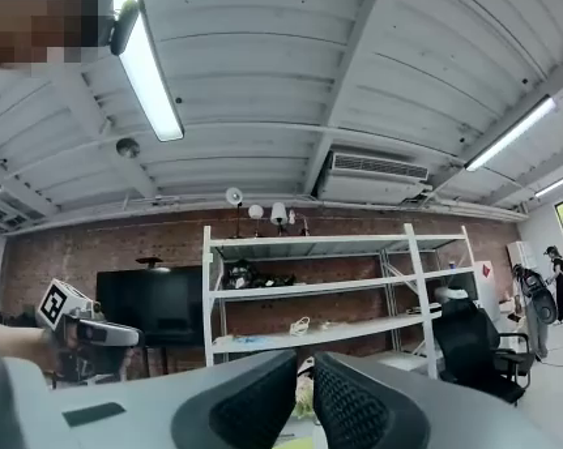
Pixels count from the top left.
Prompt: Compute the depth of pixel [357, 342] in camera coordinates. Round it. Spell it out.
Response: One hundred ninety-seven centimetres.

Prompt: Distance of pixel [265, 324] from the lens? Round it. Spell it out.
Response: Two hundred three centimetres.

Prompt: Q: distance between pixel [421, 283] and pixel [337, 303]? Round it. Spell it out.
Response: Ninety-nine centimetres.

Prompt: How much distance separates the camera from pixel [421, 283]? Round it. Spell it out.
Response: One hundred sixty-three centimetres.

